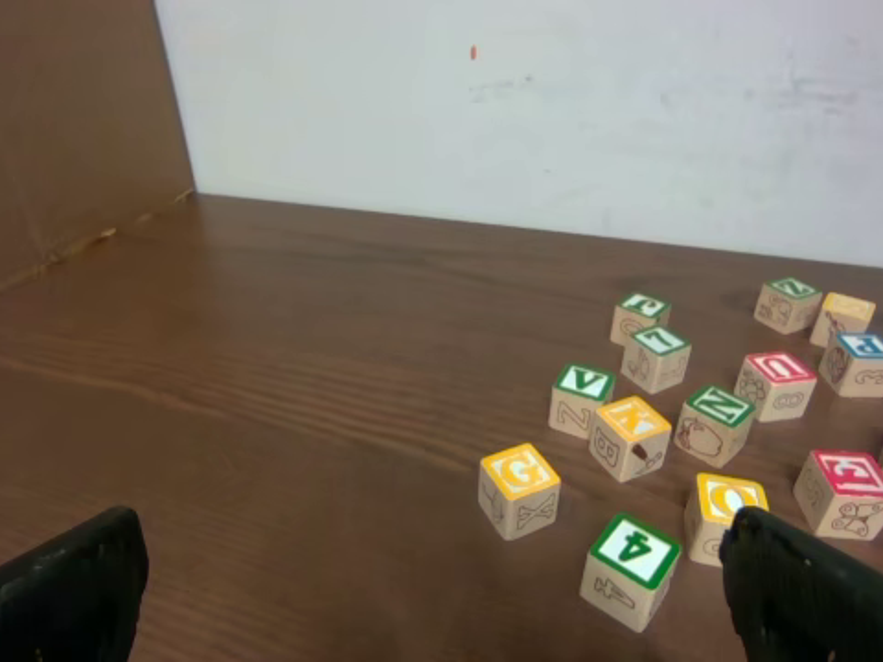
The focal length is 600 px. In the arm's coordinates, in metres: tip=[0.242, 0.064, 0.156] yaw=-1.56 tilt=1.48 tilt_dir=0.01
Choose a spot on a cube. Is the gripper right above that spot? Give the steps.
Cube: at (635, 552)
Spot straight below the gripper: below the image
Offset right in the image ≈ 0.088 m
Offset up in the image ≈ 0.103 m
Image right, in the arm's axes = (cos(yaw), sin(yaw)) = (cos(-1.56), sin(-1.56)) = (0.011, -1.000)
Image up, in the arm's axes = (-sin(yaw), cos(yaw)) = (1.000, 0.011)
Move = offset right × image right + offset up × image up = 0.088 × (0.011, -1.000) + 0.103 × (1.000, 0.011) = (0.104, -0.087) m
Goal = tip + move = (0.242, 0.064) + (0.104, -0.087) = (0.346, -0.023) m
Length of the move = √(0.104² + (-0.087)²) = 0.136 m
Lined up (within 0.02 m)? 0.136 ≥ 0.02, so no
